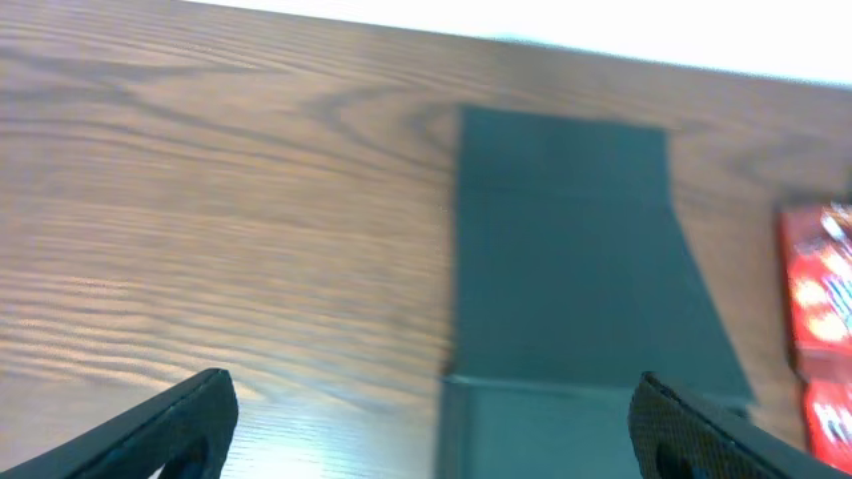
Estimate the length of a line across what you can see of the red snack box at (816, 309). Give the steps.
Real span ≈ 14.1 cm
Endpoints: (816, 206), (816, 377)
Apparent span = 377 - 206 = 171 px
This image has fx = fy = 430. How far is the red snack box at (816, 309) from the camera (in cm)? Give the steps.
Depth = focal length × real span / apparent span = 430 × 14.1 / 171 = 35.5 cm
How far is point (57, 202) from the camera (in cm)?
36.2
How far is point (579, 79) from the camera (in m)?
0.42
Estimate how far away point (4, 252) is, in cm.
35.0
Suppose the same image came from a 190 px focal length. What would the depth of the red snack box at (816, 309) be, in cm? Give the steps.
Depth = focal length × real span / apparent span = 190 × 14.1 / 171 = 15.7 cm
